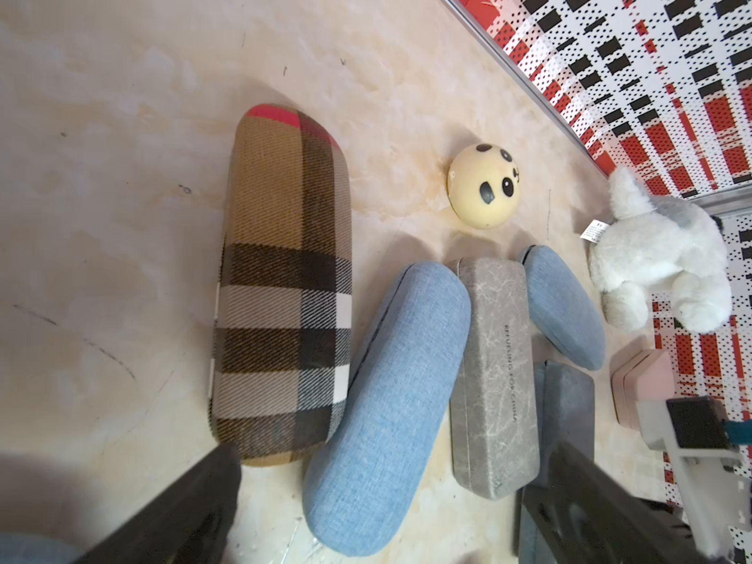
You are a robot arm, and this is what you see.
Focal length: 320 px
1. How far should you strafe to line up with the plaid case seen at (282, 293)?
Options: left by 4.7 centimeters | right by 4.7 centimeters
left by 4.7 centimeters
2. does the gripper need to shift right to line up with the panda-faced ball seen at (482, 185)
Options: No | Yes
Yes
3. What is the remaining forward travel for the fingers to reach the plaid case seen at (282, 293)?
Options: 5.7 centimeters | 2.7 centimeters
5.7 centimeters
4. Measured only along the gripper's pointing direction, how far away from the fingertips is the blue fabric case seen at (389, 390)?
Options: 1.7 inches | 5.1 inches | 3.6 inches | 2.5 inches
2.5 inches
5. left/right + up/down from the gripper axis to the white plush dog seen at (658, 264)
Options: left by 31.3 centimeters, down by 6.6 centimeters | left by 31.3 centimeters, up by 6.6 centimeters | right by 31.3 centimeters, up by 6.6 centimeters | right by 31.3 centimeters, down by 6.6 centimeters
right by 31.3 centimeters, down by 6.6 centimeters
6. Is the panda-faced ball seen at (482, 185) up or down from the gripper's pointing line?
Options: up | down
up
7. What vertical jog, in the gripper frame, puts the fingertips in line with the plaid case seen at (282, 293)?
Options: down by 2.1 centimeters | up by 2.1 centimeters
up by 2.1 centimeters
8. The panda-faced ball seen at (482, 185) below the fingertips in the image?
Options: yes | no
no
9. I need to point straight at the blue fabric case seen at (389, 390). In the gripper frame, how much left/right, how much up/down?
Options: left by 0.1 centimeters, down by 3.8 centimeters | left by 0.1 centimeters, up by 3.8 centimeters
left by 0.1 centimeters, down by 3.8 centimeters
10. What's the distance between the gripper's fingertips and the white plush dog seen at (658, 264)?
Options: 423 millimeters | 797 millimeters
423 millimeters
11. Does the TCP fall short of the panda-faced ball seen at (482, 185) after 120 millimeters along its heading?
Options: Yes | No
Yes
